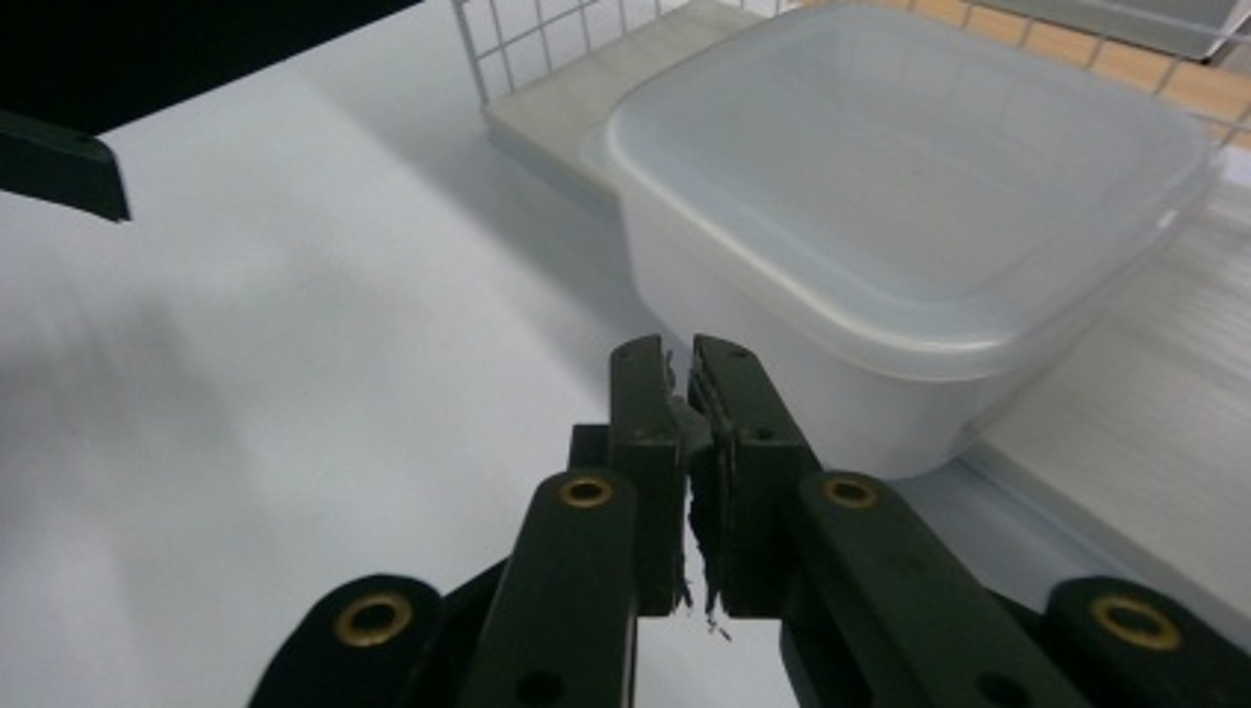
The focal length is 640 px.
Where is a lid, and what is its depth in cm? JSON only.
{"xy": [922, 181], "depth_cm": 15.4}
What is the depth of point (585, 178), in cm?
27.0
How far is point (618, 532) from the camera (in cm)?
6.5
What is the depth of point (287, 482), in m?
0.21
